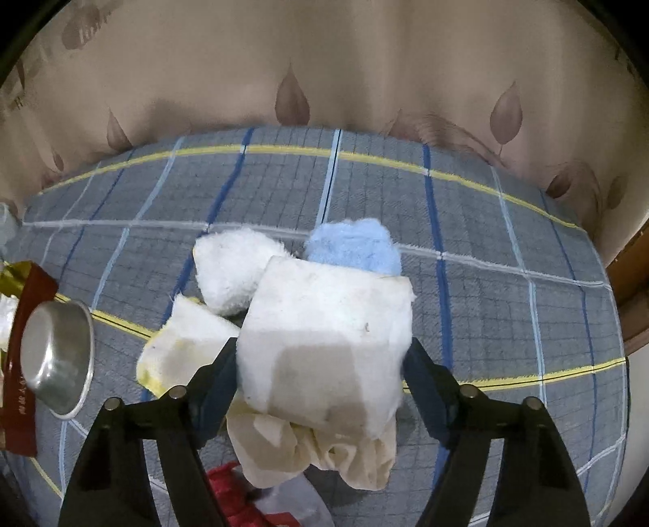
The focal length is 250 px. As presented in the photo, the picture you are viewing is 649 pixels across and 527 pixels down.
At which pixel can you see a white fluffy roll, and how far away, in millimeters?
(231, 272), 132 millimeters

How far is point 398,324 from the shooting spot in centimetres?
9.8

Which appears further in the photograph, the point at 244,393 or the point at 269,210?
the point at 269,210

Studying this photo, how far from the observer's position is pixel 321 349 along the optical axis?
0.094 metres

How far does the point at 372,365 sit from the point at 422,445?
0.298 ft

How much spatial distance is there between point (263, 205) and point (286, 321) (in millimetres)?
148

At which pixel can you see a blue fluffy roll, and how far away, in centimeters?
[353,247], 15.5 centimeters

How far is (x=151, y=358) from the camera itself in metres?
0.115

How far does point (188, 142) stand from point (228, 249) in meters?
0.232

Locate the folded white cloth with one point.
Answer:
(325, 337)

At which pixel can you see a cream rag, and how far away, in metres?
(308, 450), 0.095 metres

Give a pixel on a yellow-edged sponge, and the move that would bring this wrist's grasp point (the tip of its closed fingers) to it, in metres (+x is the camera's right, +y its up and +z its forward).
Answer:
[183, 349], offset (-0.082, -0.007, -0.006)

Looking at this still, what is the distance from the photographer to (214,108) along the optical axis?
0.239 meters

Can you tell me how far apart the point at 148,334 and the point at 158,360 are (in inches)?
2.14

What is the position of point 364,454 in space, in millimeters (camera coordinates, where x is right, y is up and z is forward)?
(19, -85, 94)

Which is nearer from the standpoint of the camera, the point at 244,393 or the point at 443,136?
the point at 244,393

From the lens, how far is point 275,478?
8.6cm

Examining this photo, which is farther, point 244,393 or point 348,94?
point 348,94

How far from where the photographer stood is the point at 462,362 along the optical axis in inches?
5.89

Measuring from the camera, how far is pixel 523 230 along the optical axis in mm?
218

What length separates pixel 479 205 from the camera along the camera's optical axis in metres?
0.228

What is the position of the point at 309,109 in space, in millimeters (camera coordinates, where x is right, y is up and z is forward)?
(-16, 189, 240)
